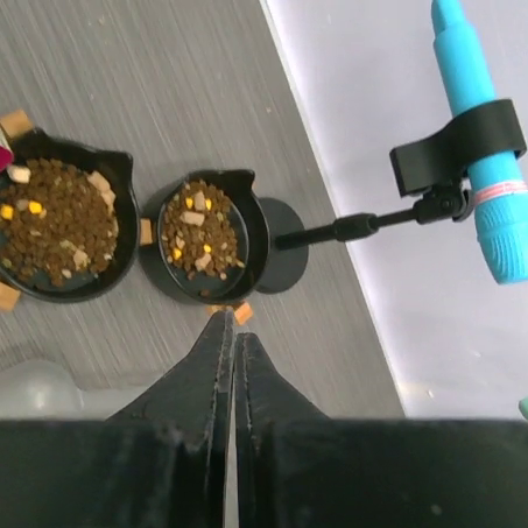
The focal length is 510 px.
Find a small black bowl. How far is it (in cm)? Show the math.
Location: (210, 290)
Opposite edges: (205, 170), (205, 303)
Apparent span = 303 − 170 = 133 px
Physical span ≈ 12.6 cm
Distance = focal length × physical span / apparent span = 510 × 12.6 / 133 = 48.3 cm
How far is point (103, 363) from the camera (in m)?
0.448
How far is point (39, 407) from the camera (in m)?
0.410
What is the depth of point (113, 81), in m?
0.478
